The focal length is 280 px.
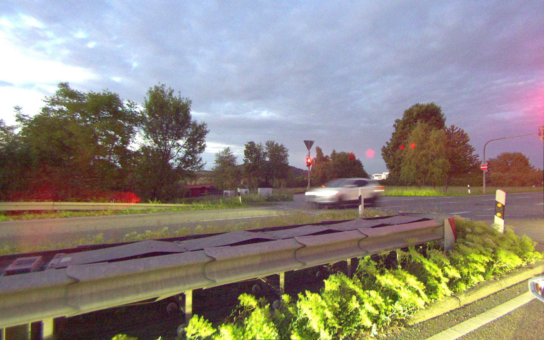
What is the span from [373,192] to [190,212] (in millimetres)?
9985

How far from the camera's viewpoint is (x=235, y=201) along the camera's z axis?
59.8 feet

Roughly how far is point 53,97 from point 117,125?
487 centimetres

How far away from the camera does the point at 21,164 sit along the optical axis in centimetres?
1429

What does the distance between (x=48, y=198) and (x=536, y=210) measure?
23.6 meters

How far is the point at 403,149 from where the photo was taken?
34745 mm

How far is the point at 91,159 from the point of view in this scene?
630 inches

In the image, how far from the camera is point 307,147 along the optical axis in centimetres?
2027

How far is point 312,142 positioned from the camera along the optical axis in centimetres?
2064

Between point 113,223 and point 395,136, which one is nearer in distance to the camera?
point 113,223

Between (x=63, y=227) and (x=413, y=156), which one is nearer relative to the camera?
(x=63, y=227)

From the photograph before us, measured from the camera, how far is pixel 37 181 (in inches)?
556

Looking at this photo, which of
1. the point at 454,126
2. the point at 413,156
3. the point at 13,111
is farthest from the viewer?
the point at 454,126

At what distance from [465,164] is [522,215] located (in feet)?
91.3

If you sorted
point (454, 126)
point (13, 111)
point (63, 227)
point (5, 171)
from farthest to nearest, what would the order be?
point (454, 126) > point (13, 111) > point (5, 171) > point (63, 227)

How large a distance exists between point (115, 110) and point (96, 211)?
5.47m

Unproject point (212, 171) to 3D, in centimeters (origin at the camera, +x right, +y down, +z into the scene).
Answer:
(-1550, -5, 7056)

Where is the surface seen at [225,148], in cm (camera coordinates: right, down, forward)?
(-1295, -595, 7458)

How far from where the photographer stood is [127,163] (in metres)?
16.0

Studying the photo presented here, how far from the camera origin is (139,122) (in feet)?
51.2

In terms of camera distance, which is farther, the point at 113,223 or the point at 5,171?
the point at 5,171

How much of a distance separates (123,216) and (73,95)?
23.5 feet

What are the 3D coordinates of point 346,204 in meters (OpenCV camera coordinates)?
(3.88, 1.68, 15.04)
